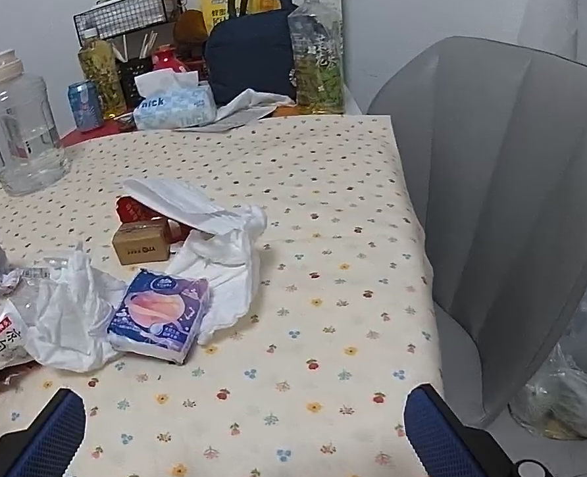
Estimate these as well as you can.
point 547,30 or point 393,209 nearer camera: point 393,209
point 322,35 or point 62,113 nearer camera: point 322,35
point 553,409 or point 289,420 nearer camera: point 289,420
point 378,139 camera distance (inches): 22.7
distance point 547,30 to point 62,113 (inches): 59.1
